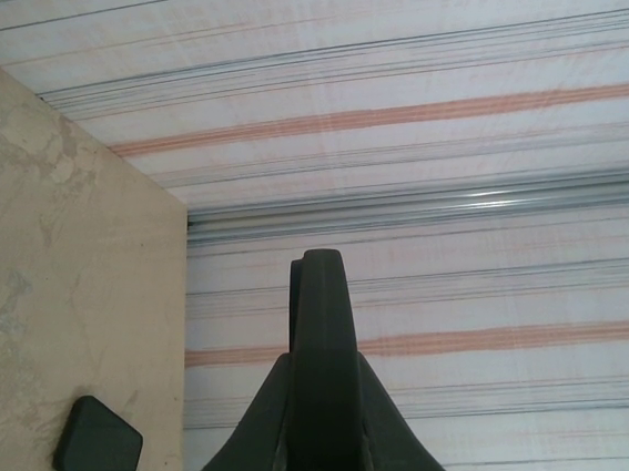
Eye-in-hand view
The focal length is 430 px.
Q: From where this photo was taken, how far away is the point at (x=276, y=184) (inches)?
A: 28.7 in.
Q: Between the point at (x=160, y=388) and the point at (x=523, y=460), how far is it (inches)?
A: 23.1 in.
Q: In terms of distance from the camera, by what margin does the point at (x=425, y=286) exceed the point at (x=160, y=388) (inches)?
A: 5.6 in.
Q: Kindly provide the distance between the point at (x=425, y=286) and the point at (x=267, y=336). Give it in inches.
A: 11.9 in.
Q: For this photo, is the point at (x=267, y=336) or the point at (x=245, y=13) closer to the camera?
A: The point at (x=245, y=13).
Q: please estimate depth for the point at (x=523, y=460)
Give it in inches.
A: 27.8 in.
